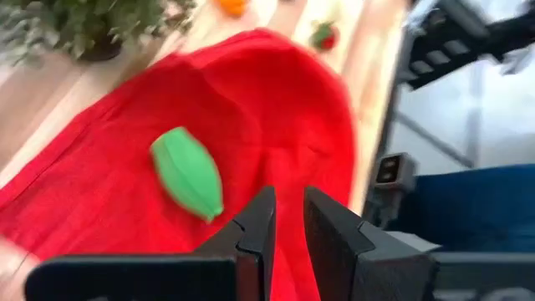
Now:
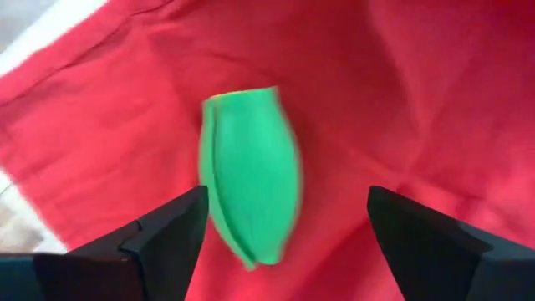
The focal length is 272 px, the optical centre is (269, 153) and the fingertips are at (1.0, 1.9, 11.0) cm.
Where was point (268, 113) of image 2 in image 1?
[186, 138]
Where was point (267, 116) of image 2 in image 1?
[186, 139]
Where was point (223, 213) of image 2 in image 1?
[191, 190]
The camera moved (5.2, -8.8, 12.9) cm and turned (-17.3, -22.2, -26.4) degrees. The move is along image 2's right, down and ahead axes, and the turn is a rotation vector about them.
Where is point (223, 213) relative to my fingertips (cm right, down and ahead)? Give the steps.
Match in image 1: (191, 190)
Lens distortion: small
Corrected for the turn = (191, 190) rotated by (17.3, 22.2, 26.4) degrees = (306, 95)
Shift in y = 95 - 213 = -118 px
Pixels from centre = 95 - 153 = -58 px
Depth = (focal length * move down - pixels from centre * move ahead) / shift = (272 * (-8.8) - (-58) * 12.9) / (-118) = (-2393.6 - (-748.2)) / (-118) = -1645.4 / (-118) = 13.9 cm
Right of the camera = (x - centre x) * depth / focal length = (223 - 269) * 13.9 / 272 = -2.4 cm
Down from the camera = (y - centre y) * depth / focal length = (213 - 153) * 13.9 / 272 = 3.1 cm
From the fingertips = (right, down, depth) - fingertips = (-2.4, 3.1, 13.9) - (1.0, 1.9, 11.0) = (-3.4, 1.2, 2.9) cm
Between the fingers? no
